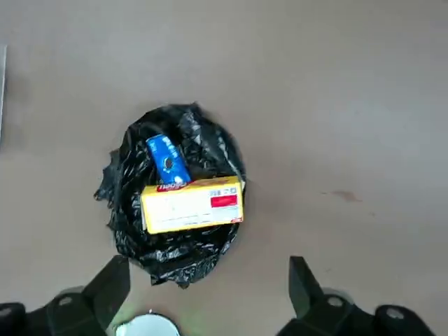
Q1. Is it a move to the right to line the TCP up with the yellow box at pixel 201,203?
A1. no

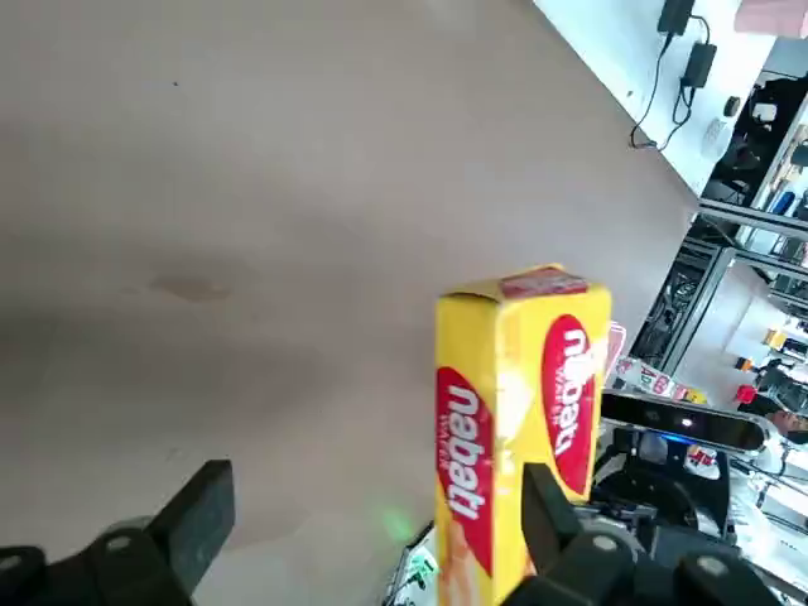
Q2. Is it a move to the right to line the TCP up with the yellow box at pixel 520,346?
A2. yes

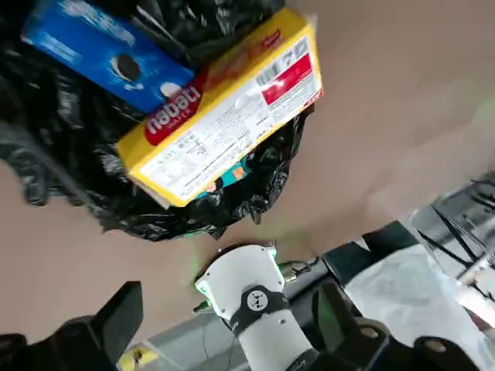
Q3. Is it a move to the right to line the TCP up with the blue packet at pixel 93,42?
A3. no

